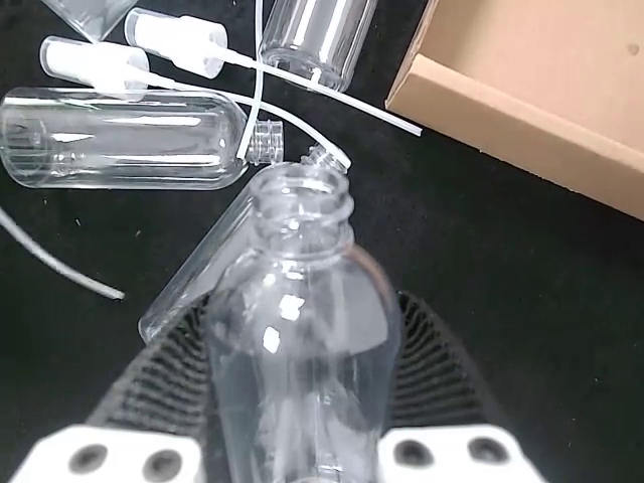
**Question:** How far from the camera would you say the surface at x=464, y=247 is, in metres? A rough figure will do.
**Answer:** Maybe 0.22 metres.

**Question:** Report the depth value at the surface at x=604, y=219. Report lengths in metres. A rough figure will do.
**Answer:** It's about 0.22 metres away.

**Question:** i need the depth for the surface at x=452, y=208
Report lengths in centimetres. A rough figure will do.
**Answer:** Its depth is about 22 centimetres.

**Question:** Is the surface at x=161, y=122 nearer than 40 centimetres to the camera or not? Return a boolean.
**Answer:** True

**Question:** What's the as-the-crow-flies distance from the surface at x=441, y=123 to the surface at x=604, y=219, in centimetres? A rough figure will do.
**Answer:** Looks like 10 centimetres.

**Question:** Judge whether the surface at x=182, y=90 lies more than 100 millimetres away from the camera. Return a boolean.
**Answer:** True

